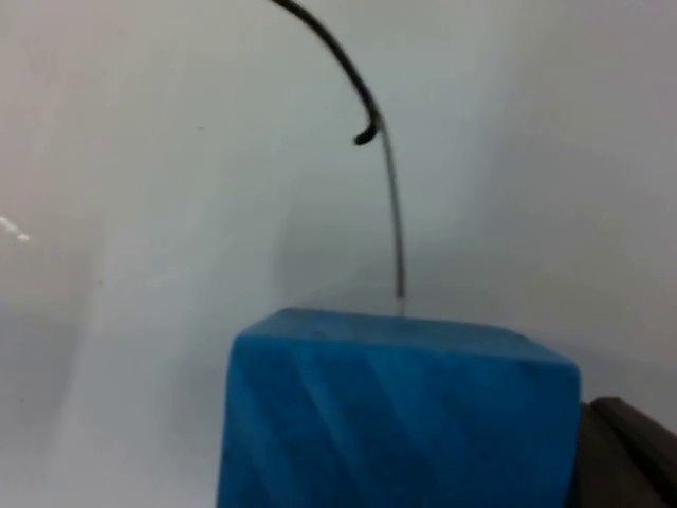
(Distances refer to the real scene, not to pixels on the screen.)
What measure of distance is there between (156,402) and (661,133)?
0.417ft

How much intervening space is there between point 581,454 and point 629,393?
0.05 metres

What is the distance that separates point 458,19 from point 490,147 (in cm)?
2.9

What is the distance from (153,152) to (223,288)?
35mm

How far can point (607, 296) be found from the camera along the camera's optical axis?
0.466 feet

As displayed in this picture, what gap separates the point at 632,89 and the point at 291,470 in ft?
0.36

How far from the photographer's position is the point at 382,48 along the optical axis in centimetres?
14.5

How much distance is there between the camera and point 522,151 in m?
0.14

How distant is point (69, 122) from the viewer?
0.490 feet

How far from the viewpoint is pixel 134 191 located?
148 millimetres

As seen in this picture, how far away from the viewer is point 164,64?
148 millimetres

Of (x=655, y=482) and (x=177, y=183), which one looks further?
(x=177, y=183)

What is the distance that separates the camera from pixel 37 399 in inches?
5.89

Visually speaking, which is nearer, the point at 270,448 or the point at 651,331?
the point at 270,448

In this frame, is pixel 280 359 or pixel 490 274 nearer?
pixel 280 359

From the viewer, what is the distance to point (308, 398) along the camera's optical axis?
0.309 ft

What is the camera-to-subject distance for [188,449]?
14.7 centimetres

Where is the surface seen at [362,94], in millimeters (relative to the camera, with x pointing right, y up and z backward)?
(6, 40, -145)

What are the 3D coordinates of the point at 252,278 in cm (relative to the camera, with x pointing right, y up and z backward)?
(-1.9, -0.2, -14.7)

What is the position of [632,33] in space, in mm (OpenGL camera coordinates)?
(64, 52, -142)

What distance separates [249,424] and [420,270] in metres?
0.06
